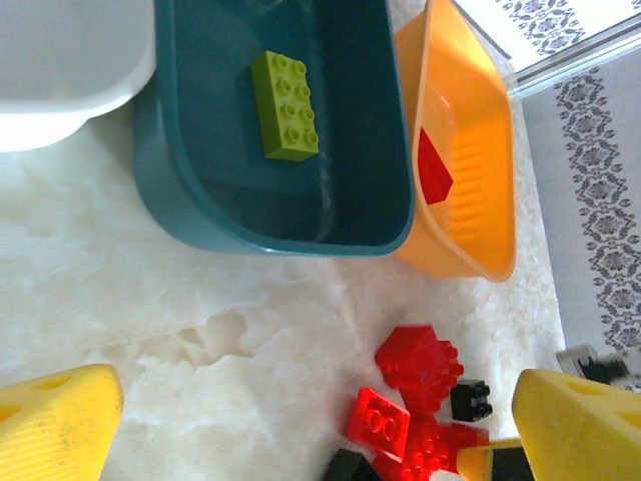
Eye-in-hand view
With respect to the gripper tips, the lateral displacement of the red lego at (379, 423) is 4 cm right.
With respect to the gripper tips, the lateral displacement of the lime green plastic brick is 2 cm left.
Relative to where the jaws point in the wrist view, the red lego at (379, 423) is 14 cm down.
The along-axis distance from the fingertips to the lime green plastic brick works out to 18 cm.
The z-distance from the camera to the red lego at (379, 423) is 25 cm.
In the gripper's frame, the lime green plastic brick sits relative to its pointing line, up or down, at 4 cm up.
